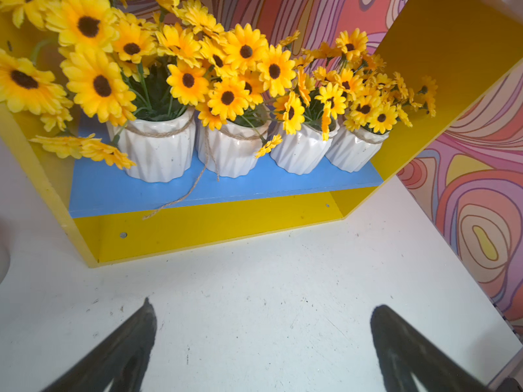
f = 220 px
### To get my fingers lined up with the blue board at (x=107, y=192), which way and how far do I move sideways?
16.8 cm left

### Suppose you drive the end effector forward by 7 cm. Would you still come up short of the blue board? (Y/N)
Y

